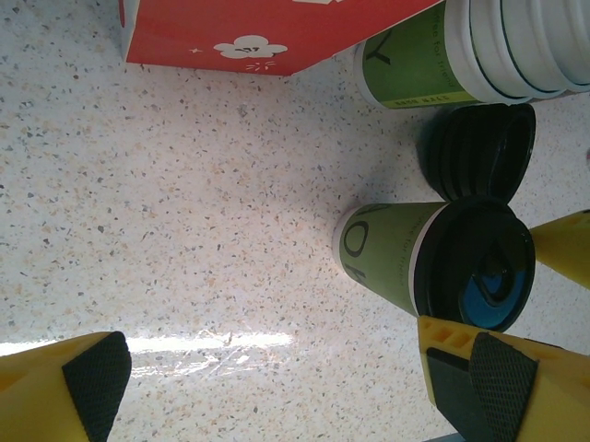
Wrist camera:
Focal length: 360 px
(1) The paper cup at 383,261: how far in front of the fingers, along the direction the hand points?
A: 12 cm
B: 26 cm
Solution: A
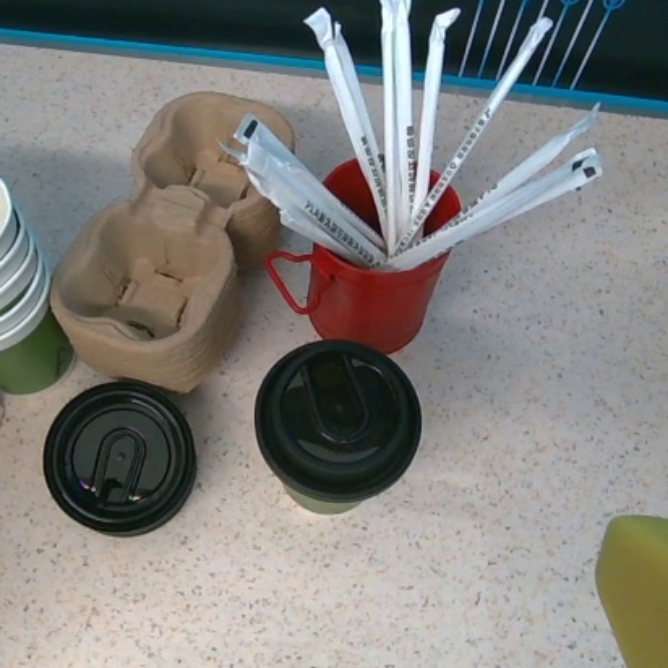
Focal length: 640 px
(2) The black-lidded green cup at 336,425: how far in front of the fingers, along the direction the hand points?
A: 20 cm
B: 11 cm
Solution: A
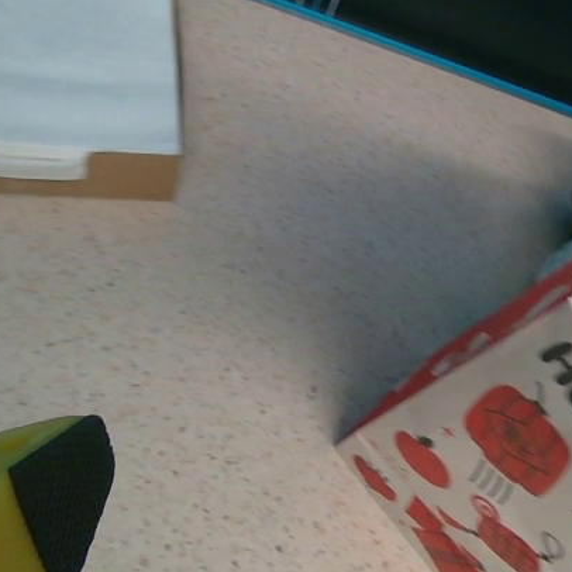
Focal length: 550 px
(3) The gift bag at 520,430: how far in front of the fingers, along the direction the hand points?
A: 9 cm
B: 6 cm
Solution: A
